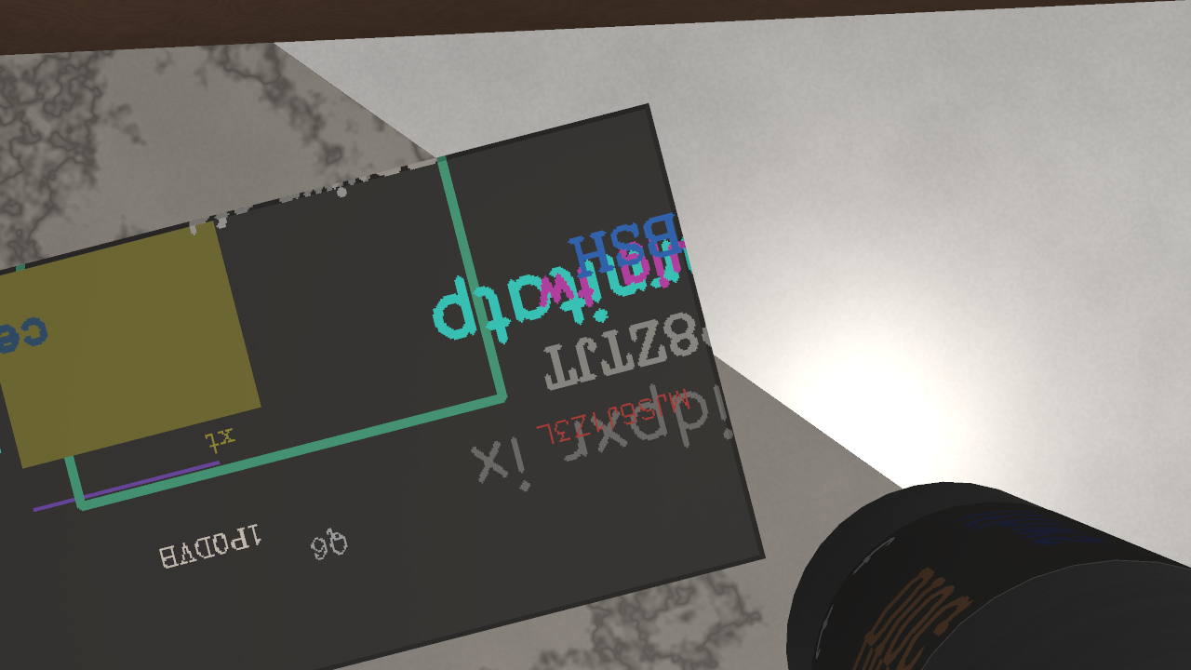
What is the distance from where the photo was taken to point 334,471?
0.891 feet

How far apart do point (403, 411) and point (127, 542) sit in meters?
0.04

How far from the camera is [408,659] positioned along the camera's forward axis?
0.35 m

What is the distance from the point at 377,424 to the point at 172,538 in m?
0.03

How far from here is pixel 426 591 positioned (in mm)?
272

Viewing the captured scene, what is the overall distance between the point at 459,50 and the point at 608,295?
0.09m

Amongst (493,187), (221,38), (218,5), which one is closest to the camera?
(493,187)

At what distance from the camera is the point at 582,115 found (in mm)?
346

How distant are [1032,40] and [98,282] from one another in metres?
0.17

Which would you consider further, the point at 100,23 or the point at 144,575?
the point at 100,23

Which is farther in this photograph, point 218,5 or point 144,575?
point 218,5

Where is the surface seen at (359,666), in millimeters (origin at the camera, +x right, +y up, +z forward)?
(-44, -62, 349)

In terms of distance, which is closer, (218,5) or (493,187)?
(493,187)

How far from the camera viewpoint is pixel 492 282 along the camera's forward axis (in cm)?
27.2

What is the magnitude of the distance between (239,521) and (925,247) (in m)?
0.14

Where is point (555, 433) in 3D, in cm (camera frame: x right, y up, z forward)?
(-0.6, -1.4, 27.2)

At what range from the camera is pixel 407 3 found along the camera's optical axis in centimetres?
31.1

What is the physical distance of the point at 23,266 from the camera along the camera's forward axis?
0.892ft

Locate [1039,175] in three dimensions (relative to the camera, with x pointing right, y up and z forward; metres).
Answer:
(0.082, 0.029, 0.346)

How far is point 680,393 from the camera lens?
27.2 cm

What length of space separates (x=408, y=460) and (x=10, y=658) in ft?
0.21

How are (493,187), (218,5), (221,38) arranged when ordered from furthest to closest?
1. (221,38)
2. (218,5)
3. (493,187)

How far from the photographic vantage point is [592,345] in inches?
10.69
